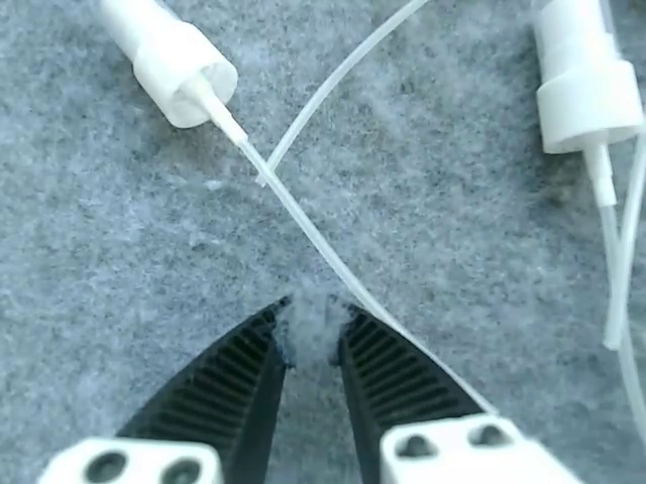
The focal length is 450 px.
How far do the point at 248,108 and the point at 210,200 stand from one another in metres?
0.03

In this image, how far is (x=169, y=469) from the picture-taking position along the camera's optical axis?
0.226ft

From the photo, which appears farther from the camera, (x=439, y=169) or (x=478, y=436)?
(x=439, y=169)

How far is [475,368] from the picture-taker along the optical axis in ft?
0.42

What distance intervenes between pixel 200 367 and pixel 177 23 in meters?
0.09

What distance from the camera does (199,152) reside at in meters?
0.14

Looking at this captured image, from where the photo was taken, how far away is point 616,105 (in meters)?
0.11

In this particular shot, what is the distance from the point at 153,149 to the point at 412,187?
0.252 feet

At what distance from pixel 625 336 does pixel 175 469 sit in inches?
4.71

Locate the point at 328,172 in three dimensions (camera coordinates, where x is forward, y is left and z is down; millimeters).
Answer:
(132, -2, -20)

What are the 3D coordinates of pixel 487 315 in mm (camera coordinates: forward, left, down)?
(128, -46, 21)

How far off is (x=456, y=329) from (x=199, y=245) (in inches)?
3.07

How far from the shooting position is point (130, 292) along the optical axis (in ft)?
0.44

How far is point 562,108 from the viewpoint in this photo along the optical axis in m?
0.12

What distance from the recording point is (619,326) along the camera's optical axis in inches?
4.94

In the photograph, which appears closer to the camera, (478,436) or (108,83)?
(478,436)

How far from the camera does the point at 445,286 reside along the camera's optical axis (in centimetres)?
12.9

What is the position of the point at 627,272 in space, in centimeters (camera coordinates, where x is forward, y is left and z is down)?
(12.6, -8.4, 0.9)

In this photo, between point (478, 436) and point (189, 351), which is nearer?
point (478, 436)

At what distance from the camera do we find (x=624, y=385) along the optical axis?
4.92 inches

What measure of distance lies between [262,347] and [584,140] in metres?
0.10
